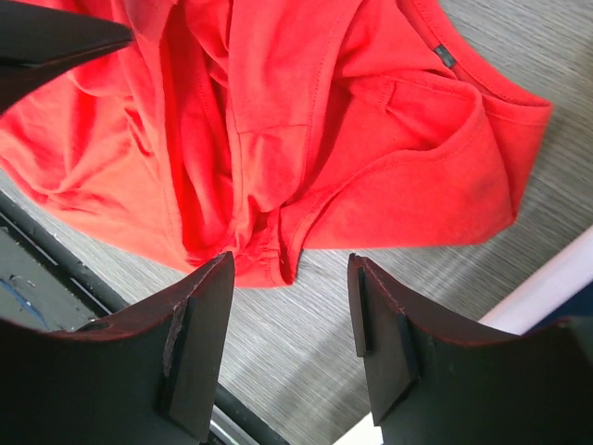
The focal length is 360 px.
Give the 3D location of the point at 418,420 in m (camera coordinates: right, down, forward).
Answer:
(0.025, 0.041, 0.074)

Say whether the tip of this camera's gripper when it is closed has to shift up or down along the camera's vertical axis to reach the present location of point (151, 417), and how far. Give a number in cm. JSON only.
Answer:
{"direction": "down", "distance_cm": 2.1}

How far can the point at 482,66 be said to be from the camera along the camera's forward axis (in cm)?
21.1

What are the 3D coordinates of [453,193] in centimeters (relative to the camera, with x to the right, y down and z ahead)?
(9.6, -1.8, 22.3)

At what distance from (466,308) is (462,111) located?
128 mm

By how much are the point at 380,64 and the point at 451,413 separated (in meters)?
0.197

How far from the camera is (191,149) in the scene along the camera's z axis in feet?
0.842

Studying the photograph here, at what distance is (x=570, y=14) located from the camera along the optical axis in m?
0.197

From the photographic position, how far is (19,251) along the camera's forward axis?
400mm

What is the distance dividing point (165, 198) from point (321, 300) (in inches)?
5.45

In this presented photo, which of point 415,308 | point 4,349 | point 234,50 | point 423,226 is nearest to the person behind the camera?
point 4,349

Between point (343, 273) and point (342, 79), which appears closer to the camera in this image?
point (342, 79)

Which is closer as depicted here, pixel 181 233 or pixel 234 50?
pixel 234 50

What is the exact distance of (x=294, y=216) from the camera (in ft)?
0.870

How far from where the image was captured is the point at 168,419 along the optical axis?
0.255 feet

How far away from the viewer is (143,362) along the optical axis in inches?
2.52

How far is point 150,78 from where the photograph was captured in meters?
0.250

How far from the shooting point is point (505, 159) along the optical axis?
21.0 centimetres

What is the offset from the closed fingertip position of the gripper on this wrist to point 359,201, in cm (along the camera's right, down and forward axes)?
(4.6, -3.2, 10.2)

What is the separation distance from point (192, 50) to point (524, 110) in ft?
0.693

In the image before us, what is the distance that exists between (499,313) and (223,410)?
0.890 feet

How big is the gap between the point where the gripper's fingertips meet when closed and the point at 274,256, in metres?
0.124

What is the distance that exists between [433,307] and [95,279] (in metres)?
0.387

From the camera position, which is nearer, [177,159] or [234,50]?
[234,50]

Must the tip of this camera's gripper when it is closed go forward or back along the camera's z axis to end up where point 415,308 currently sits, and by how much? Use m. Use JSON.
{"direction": "back", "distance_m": 0.059}

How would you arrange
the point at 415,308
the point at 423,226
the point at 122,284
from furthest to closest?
the point at 122,284 → the point at 423,226 → the point at 415,308

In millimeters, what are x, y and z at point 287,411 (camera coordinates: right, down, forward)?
(-9, 163, 311)
